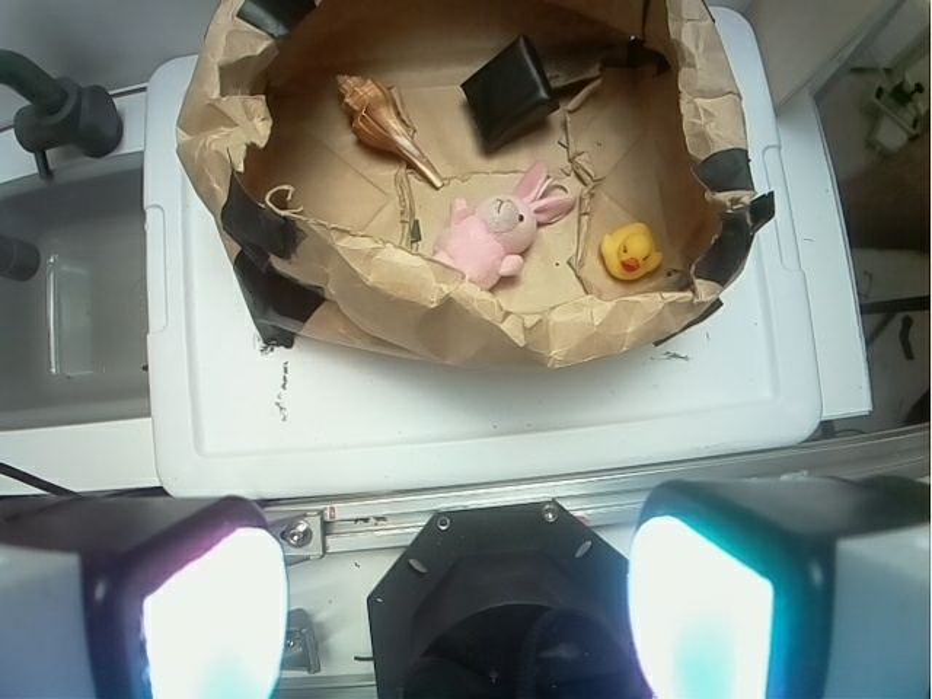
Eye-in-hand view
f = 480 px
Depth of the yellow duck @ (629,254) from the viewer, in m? 0.275 m.
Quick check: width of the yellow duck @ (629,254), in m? 0.030 m.
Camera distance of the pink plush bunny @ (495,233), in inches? 10.7 in.
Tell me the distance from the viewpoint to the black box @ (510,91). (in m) 0.275 m.
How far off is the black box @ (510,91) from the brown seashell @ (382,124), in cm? 7.9 cm.
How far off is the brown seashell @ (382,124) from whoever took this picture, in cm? 28.7 cm.
